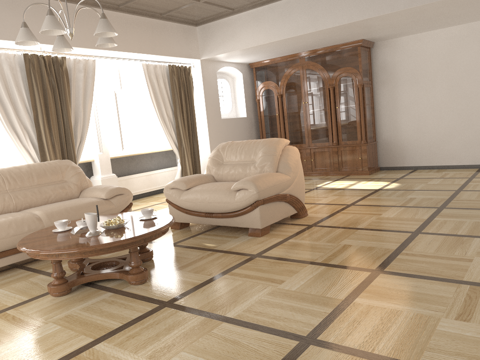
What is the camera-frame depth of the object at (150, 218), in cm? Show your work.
Edge pixels: (139, 219), (157, 217)
True span parallel to the image plane ≈ 14.9 cm
Span in the image = √((157 - 139)² + (219 - 217)²) = 18 px
Focal length ≈ 420 px
Depth = focal length × true span / span in the image = 420 × 14.9 / 18 = 347.7 cm
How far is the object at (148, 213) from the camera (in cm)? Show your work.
Edge pixels: (140, 210), (153, 210)
True span parallel to the image plane ≈ 10.6 cm
Span in the image = 153 - 140 = 13 px
Depth = focal length × true span / span in the image = 420 × 10.6 / 13 = 342.5 cm
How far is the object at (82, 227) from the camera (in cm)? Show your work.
Edge pixels: (71, 233), (100, 231)
True span parallel to the image plane ≈ 22.7 cm
Span in the image = √((100 - 71)² + (233 - 231)²) = 29 px
Depth = focal length × true span / span in the image = 420 × 22.7 / 29 = 328.8 cm
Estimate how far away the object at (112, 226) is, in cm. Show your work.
Edge pixels: (99, 225), (128, 221)
True span parallel to the image plane ≈ 22.6 cm
Span in the image = √((128 - 99)² + (225 - 221)²) = 29 px
Depth = focal length × true span / span in the image = 420 × 22.6 / 29 = 327.3 cm
